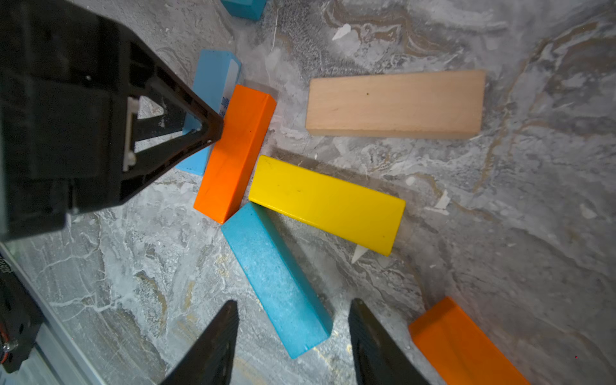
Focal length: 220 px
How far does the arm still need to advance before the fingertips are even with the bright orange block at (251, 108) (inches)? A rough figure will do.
Approx. 4 in.

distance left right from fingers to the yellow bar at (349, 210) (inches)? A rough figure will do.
Right: 1 in.

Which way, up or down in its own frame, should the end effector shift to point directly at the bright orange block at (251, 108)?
Up.

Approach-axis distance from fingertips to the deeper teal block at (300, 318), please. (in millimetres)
Approx. 20 mm.

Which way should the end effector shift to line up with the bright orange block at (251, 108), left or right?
Left.

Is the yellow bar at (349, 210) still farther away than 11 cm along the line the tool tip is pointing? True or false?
False.

